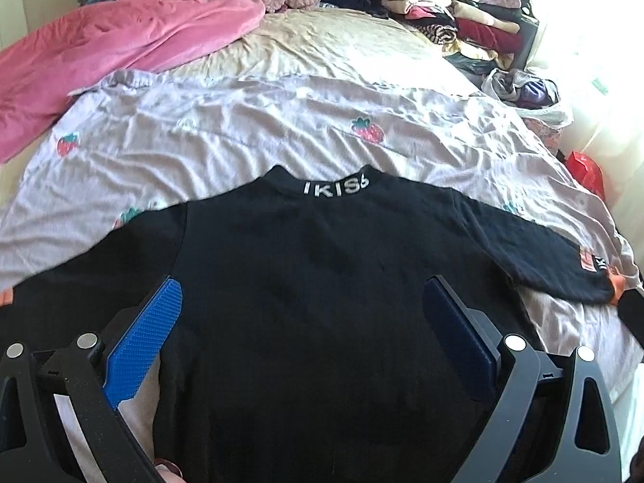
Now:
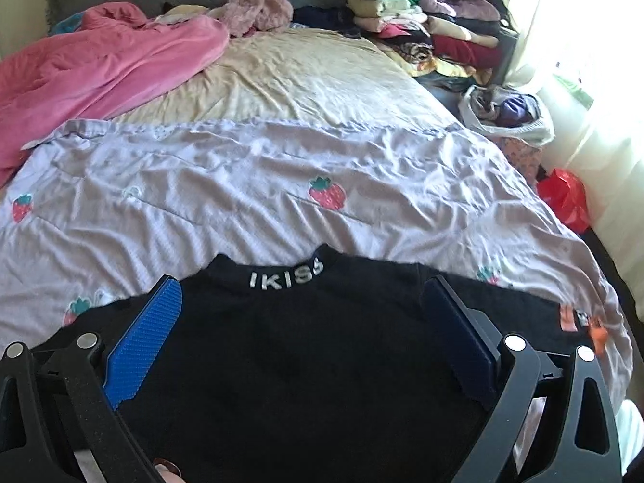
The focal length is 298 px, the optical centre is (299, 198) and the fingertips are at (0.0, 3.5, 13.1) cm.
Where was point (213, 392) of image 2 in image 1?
[267, 282]
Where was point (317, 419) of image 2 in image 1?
[368, 311]
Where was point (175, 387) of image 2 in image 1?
[229, 278]
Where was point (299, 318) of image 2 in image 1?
[349, 221]
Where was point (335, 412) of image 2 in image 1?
[384, 305]
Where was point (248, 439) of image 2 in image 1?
[300, 330]
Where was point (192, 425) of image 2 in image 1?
[244, 315]
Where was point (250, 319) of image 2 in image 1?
[303, 220]
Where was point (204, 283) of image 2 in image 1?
[261, 188]
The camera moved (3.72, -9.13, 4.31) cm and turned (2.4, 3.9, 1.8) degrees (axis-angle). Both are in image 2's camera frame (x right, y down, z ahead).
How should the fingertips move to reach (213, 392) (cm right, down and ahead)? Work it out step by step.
Same point in image 1: (267, 282)
Lens distortion: too large to triangulate
Depth by eye ≈ 22.8 cm
Right of the camera ≈ -8.2 cm
Down from the camera ≈ 18.3 cm
From the fingertips = (right, down, depth) - fingertips = (-8.2, 18.3, 22.8) - (0.0, 3.5, 13.1) = (-8.2, 14.8, 9.7) cm
Between the fingers? no
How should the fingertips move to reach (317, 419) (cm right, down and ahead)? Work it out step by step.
Same point in image 1: (368, 311)
Lens distortion: too large to triangulate
Depth by eye ≈ 22.3 cm
Right of the camera ≈ 1.7 cm
Down from the camera ≈ 20.8 cm
From the fingertips = (right, down, depth) - fingertips = (1.7, 20.8, 22.3) - (0.0, 3.5, 13.1) = (1.7, 17.3, 9.2) cm
Between the fingers? no
